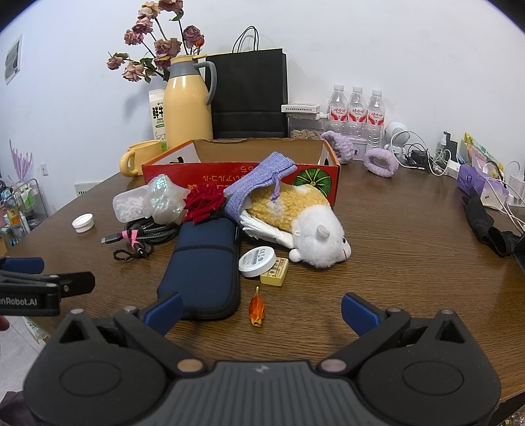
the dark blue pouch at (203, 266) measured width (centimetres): 6.9
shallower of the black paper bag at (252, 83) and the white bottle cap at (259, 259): white bottle cap
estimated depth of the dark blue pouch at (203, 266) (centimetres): 21.7
